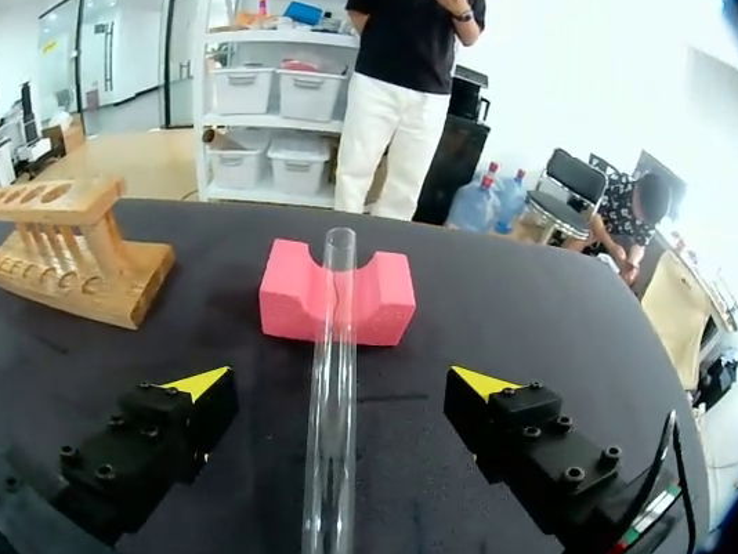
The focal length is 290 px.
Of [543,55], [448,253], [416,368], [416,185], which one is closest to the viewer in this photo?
[416,368]

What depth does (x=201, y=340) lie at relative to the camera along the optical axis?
14.5cm

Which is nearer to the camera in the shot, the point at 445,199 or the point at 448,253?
the point at 448,253

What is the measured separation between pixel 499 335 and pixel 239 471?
0.188 meters

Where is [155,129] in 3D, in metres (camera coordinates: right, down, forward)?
(-2.458, -1.725, 2.399)

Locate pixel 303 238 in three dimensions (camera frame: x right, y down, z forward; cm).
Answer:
(-5.4, -3.2, 23.5)

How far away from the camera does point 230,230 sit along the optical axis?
0.223 m

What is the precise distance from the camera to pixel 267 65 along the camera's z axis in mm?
1286

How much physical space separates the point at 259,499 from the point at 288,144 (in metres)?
1.533

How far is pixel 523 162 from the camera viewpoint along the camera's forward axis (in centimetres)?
184.1

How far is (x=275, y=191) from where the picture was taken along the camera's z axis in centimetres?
140.4

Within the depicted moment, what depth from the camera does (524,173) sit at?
1723 millimetres

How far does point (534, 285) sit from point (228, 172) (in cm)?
147.8

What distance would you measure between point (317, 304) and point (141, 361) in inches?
4.29

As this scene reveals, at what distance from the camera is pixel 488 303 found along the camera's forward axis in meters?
0.223

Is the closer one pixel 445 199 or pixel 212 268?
pixel 212 268

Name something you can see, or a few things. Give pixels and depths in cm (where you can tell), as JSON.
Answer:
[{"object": "clear test tube", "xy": [330, 433]}, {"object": "pink foam block", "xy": [290, 296], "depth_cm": 14.1}]

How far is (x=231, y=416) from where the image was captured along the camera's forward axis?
0.314ft
